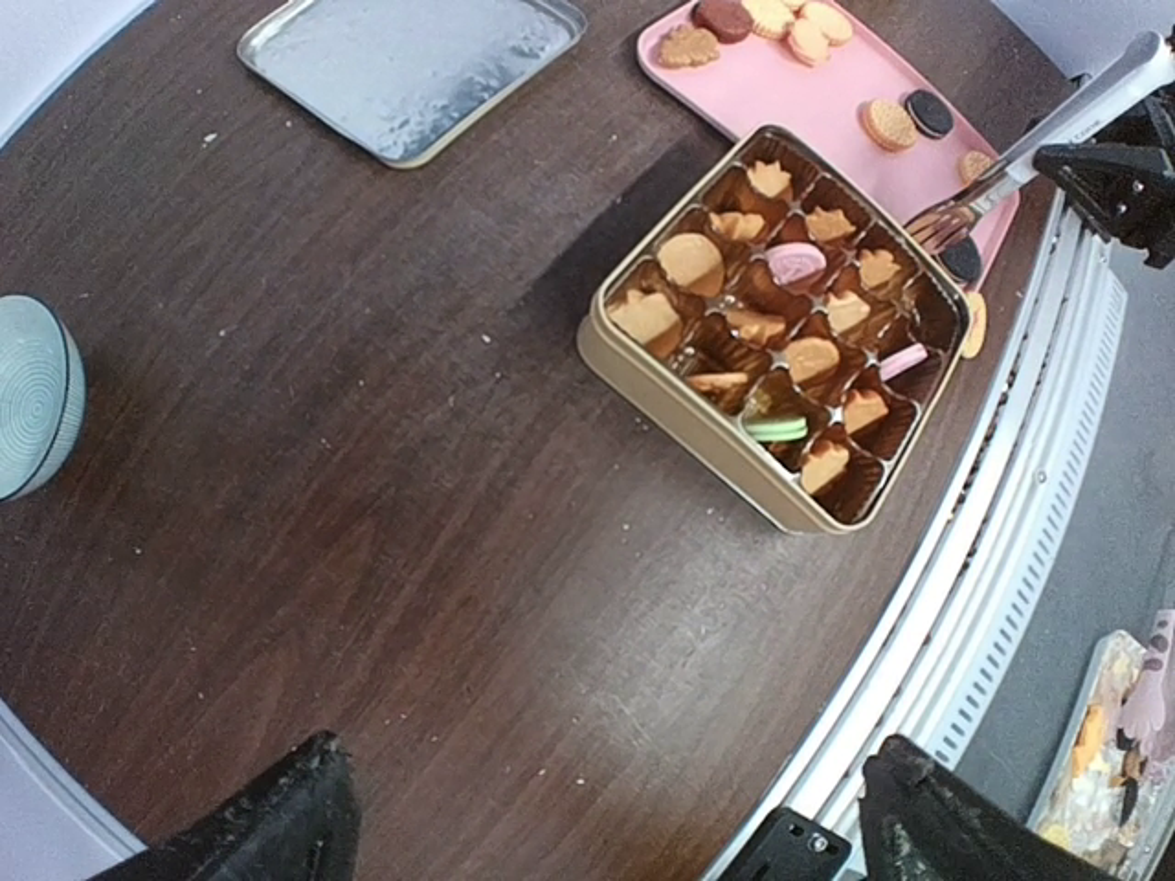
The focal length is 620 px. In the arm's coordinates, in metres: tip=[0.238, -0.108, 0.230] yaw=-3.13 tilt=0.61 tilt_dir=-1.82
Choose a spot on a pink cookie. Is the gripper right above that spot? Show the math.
Pink cookie: pixel (794, 261)
Going straight down, the gripper lands at: (531, 628)
Error right in the image ≈ 0.136 m
Error up in the image ≈ 0.199 m
Image right, in the arm's axes = (cos(yaw), sin(yaw)) = (cos(-3.13), sin(-3.13)) = (-1.000, -0.012)
Image up, in the arm's axes = (-sin(yaw), cos(yaw)) = (0.012, -1.000)
Move = error right × image right + error up × image up = 0.136 × (-1.000, -0.012) + 0.199 × (0.012, -1.000) = (-0.134, -0.201) m
New position = tip + move = (0.238, -0.108) + (-0.134, -0.201) = (0.104, -0.309) m
Distance to move = √((-0.134)² + (-0.201)²) = 0.242 m
Lined up (within 0.02 m)? 0.242 ≥ 0.02, so no
